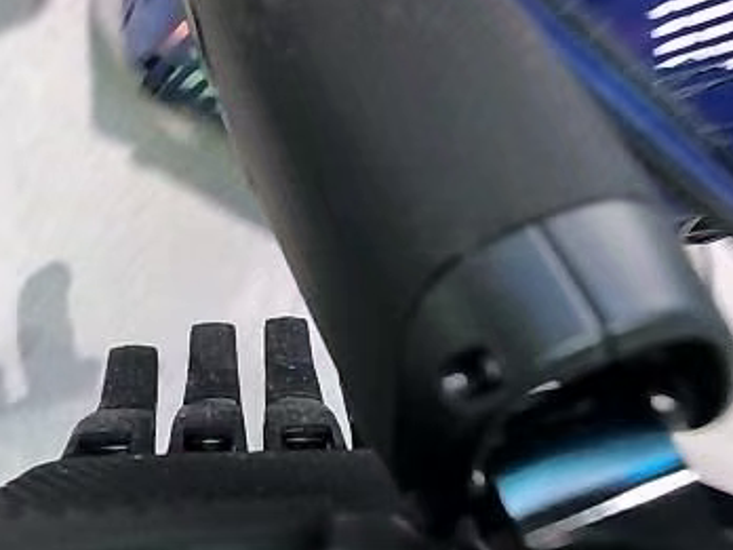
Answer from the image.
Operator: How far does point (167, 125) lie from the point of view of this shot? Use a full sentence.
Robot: The range from the camera to point (167, 125) is 21.0 inches.
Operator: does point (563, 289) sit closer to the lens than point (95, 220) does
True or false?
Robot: true
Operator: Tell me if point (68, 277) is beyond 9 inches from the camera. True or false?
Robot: true
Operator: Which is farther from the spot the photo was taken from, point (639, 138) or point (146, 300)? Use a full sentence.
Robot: Of point (639, 138) and point (146, 300), the camera is farther from point (146, 300).
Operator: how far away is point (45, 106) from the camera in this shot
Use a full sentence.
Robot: The camera is separated from point (45, 106) by 18.6 inches.
